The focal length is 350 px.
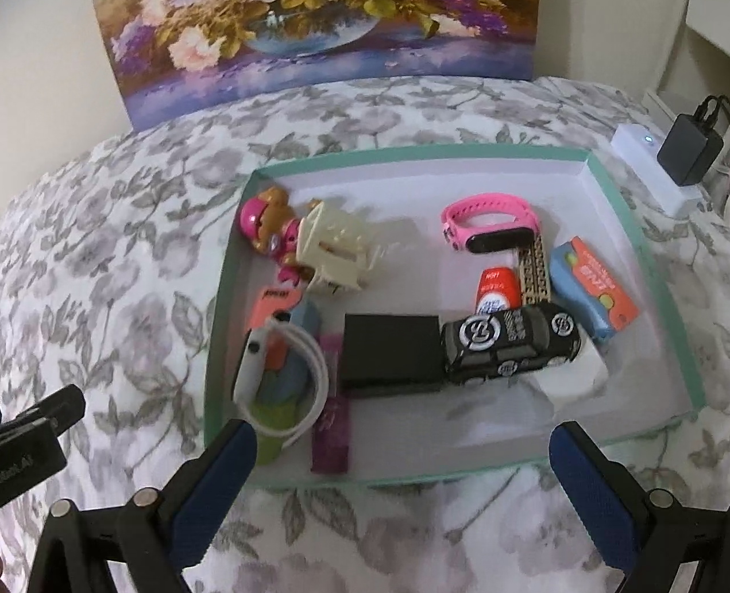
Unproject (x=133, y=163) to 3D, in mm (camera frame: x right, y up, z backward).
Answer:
(-320, 185, -384)

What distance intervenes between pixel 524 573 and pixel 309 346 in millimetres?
173

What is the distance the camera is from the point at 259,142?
0.344m

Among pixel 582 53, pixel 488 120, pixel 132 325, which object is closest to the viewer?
pixel 132 325

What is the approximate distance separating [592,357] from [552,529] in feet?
0.327

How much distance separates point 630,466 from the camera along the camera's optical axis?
5.92 inches

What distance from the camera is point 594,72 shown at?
403 mm

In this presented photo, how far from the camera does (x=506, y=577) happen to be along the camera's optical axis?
133 millimetres

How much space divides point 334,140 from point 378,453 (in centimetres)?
27.7

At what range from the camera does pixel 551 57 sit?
0.405 meters

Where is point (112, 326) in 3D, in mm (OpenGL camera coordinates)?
(-220, -22, -249)

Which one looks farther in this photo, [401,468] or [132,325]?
[132,325]

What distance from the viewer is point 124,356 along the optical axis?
0.233 metres

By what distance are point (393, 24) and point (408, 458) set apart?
45.0cm

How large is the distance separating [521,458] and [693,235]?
284 mm

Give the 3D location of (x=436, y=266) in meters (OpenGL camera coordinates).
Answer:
(0.047, 0.021, -0.234)

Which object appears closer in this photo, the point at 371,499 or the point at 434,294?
the point at 371,499

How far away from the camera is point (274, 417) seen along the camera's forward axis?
0.181 meters

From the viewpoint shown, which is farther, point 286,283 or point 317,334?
point 286,283

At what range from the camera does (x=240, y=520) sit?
167 mm

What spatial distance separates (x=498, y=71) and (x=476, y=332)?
39.5 centimetres

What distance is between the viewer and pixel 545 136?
0.967 ft

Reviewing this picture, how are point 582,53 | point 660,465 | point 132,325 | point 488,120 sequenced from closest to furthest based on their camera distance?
point 660,465
point 132,325
point 488,120
point 582,53
